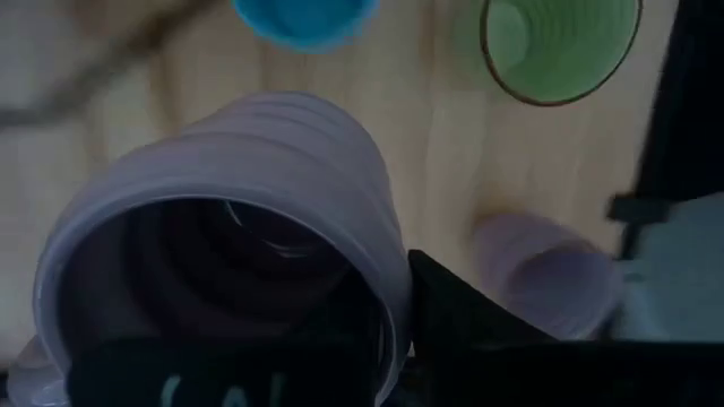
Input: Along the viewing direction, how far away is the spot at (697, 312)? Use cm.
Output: 39.4 cm
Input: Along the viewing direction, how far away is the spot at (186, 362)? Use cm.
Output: 3.4 cm
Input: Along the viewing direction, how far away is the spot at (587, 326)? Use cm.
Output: 27.0 cm
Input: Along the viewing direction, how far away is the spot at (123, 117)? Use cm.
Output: 29.7 cm
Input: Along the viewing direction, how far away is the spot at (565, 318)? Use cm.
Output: 26.8 cm
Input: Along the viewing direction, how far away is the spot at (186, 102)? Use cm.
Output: 29.7 cm
